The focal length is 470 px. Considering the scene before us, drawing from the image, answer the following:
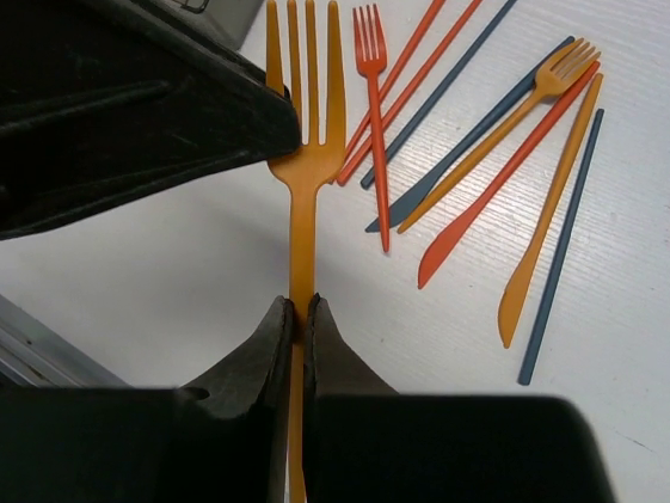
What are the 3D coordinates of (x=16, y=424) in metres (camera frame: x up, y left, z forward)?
(-0.012, 0.022, 0.031)

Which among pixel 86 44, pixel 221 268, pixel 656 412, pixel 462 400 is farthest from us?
pixel 221 268

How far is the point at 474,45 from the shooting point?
0.331 meters

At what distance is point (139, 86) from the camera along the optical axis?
11.0 centimetres

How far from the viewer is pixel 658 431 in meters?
0.291

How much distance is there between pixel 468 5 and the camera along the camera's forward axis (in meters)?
0.336

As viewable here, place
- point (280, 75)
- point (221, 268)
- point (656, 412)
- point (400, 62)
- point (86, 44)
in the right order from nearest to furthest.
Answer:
point (86, 44), point (280, 75), point (656, 412), point (400, 62), point (221, 268)

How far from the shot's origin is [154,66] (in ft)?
0.360

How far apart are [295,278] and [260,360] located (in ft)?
0.152

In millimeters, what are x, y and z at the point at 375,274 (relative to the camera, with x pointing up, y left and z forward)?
(-16, -29, 337)

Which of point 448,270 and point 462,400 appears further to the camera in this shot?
point 448,270

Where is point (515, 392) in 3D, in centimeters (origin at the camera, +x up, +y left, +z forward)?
(-9.4, -12.0, 31.1)

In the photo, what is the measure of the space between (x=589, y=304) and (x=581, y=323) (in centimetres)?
1.4

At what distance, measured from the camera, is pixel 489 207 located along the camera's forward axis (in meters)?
0.323

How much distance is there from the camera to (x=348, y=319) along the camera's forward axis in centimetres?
34.0

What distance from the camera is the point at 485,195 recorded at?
322 mm

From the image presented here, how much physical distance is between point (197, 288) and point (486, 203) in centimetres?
22.6

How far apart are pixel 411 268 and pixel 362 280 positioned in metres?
0.036

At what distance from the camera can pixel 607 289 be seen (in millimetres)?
303

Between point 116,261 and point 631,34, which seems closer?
point 631,34

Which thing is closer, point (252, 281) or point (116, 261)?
point (252, 281)

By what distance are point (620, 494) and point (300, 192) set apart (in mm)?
299

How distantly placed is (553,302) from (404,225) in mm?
111
